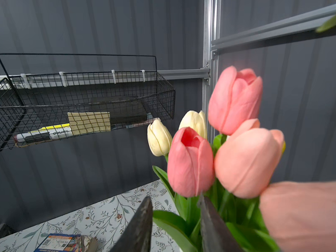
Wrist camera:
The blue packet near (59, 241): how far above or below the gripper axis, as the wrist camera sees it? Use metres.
down 0.291 m
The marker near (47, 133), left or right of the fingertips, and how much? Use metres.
left 0.272 m
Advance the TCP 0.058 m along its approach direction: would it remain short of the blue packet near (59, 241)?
yep
